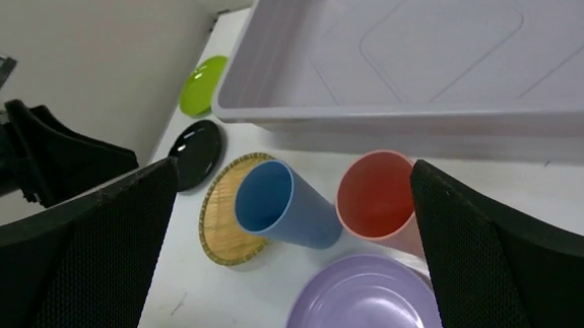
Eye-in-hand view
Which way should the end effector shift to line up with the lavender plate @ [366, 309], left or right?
Right

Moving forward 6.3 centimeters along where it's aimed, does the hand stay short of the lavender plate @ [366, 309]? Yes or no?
No

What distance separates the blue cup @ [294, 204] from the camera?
42.6 centimeters

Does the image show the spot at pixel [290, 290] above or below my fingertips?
Below

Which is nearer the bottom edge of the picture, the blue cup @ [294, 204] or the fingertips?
The blue cup @ [294, 204]

